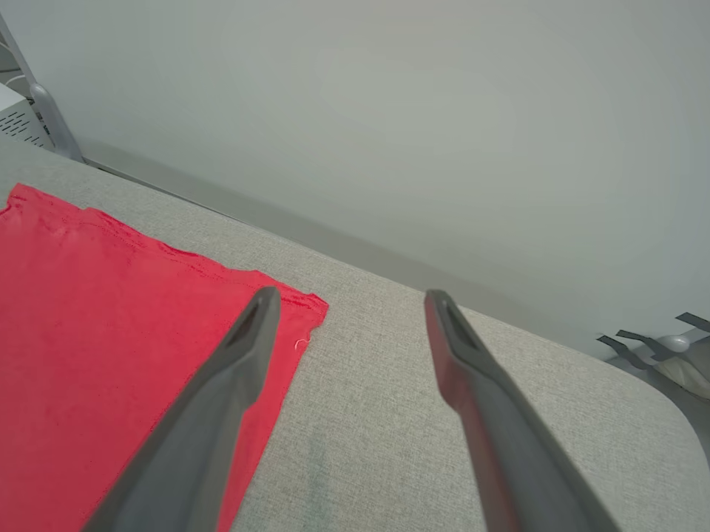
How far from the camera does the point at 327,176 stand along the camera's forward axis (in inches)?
21.64

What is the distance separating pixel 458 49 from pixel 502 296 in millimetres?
405

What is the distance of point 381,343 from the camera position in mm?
332

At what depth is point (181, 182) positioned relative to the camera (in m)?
0.691

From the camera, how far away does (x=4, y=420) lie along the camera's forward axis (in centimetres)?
23.2

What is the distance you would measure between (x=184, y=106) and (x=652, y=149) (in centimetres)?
59.7

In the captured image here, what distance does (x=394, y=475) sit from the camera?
0.880ft

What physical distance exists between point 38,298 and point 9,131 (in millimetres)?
717

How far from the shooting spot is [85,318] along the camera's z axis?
0.930ft

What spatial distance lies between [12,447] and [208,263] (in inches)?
7.68

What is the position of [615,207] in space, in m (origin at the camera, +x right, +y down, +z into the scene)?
(0.306, -0.068, 0.434)

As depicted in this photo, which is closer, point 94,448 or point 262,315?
point 262,315

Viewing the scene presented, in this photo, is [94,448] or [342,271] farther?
[342,271]

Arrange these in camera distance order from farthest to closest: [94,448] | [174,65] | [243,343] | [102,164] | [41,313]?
[102,164], [174,65], [41,313], [94,448], [243,343]

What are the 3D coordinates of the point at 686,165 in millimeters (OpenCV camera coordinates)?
(335, -102, 369)

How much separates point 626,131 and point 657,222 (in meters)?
0.135

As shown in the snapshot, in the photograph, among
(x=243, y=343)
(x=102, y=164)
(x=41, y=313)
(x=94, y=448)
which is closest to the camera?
(x=243, y=343)

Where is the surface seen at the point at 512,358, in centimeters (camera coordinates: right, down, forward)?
(15.1, 9.0, 35.7)

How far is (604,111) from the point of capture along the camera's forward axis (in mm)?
357

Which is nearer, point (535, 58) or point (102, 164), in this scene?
point (535, 58)

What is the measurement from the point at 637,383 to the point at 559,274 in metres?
0.193

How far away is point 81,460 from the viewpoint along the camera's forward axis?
0.751ft

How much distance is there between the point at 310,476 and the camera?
0.256 metres
